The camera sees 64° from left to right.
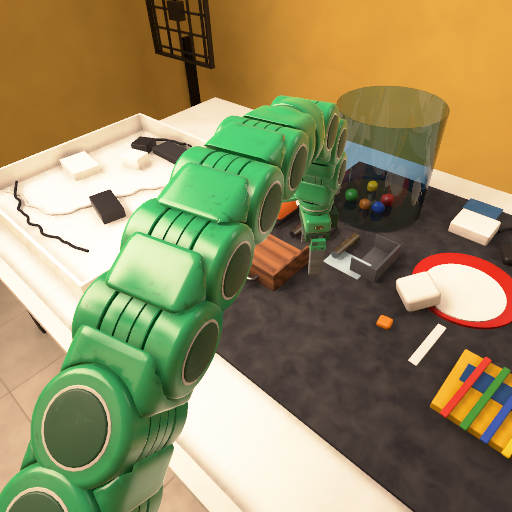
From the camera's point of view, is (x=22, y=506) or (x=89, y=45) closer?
(x=22, y=506)

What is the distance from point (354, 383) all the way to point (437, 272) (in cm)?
44.0

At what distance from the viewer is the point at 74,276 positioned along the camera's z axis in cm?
110.0

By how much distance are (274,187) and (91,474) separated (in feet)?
0.963

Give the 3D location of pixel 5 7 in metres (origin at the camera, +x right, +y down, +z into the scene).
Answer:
(-1.413, -1.402, 2.298)

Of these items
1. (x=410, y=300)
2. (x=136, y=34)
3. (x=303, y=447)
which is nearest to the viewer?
(x=303, y=447)

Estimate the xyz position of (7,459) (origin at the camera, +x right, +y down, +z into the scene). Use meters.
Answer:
(-0.938, 0.768, 1.538)

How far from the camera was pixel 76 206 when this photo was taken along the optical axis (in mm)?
1491

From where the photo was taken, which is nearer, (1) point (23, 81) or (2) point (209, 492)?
(2) point (209, 492)

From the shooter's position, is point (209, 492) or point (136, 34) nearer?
point (209, 492)

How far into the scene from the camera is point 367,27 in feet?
7.083

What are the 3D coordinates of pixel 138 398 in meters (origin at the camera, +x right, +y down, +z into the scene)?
(-0.092, 0.112, 0.320)

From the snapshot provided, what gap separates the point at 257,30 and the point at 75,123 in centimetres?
140.8

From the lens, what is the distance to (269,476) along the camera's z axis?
2.604 feet

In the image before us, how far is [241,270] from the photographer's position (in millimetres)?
389

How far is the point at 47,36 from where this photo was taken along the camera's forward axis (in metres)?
2.515

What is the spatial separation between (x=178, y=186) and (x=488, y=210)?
130.3 centimetres

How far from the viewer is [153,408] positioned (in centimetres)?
32.6

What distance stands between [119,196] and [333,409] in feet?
3.549

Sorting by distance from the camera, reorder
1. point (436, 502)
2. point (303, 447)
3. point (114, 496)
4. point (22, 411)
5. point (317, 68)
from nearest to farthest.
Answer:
point (114, 496) → point (436, 502) → point (303, 447) → point (22, 411) → point (317, 68)

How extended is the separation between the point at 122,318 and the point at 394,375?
76.2 cm

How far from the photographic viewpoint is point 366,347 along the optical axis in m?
0.990

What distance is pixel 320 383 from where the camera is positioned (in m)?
0.923
